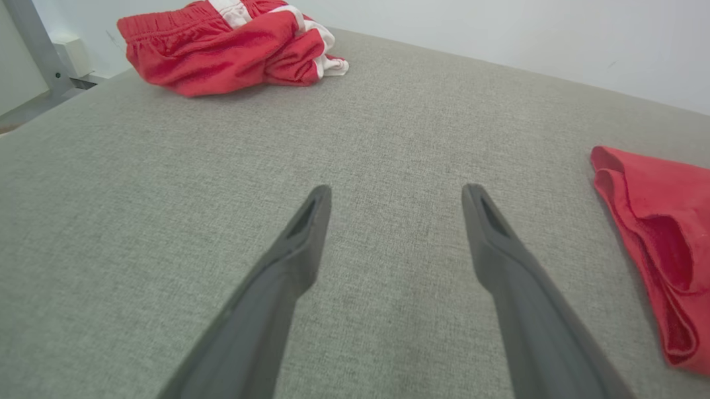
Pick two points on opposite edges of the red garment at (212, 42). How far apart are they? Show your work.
Actual size ≈ 15.5 cm
Edge pixels: (126, 51), (329, 31)
Size in the image = √((329 − 126)² + (51 − 31)²) = 204 px
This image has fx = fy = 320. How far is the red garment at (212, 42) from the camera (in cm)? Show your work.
Depth = focal length × actual size ÷ size in the image = 320 × 15.5 ÷ 204 = 24.3 cm
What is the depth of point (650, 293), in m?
0.17
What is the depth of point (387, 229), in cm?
18.8
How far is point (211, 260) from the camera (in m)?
0.17
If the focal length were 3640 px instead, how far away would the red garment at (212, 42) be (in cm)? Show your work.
Depth = focal length × actual size ÷ size in the image = 3640 × 15.5 ÷ 204 = 276.6 cm
